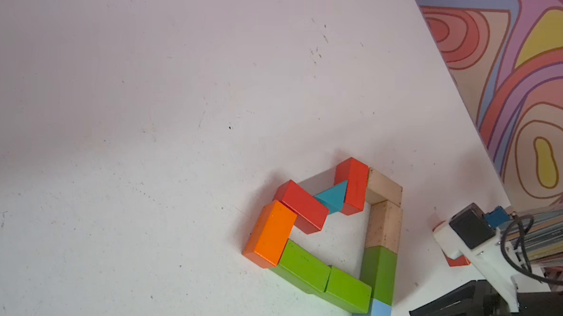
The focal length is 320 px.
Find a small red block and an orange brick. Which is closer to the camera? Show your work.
Small red block: pixel (351, 171), depth: about 39.4 cm
Orange brick: pixel (275, 222), depth: about 33.0 cm
Depths: 33.0 < 39.4
Answer: orange brick
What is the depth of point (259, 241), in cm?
31.8
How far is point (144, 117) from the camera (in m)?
0.32
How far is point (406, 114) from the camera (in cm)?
51.8
